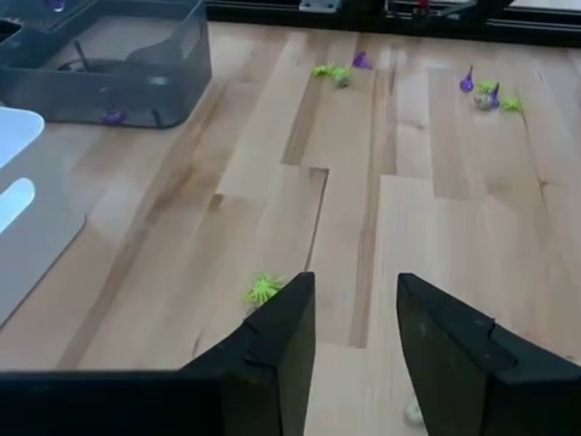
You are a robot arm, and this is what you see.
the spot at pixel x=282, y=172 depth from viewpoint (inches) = 13.1
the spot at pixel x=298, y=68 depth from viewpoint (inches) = 17.8
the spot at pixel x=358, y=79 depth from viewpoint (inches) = 16.9
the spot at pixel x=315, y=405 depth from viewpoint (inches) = 8.2
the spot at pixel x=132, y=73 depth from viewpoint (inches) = 13.4
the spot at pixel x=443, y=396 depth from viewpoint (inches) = 2.9
